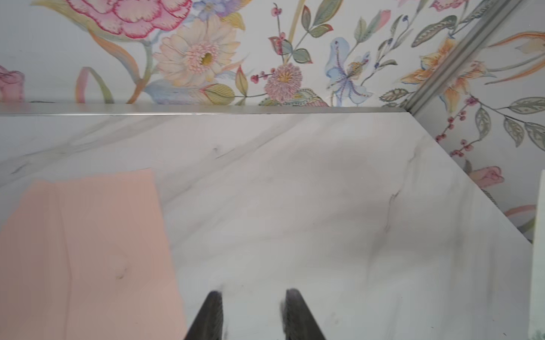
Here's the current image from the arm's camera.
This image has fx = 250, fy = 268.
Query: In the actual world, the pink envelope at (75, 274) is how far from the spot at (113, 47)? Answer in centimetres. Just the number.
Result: 27.9
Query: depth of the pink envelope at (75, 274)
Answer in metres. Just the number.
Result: 0.234
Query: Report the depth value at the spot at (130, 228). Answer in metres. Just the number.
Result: 0.277
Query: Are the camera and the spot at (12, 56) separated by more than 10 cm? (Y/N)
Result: Y
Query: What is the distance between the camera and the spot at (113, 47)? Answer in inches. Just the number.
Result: 13.3
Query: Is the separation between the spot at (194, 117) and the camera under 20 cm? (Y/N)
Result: N
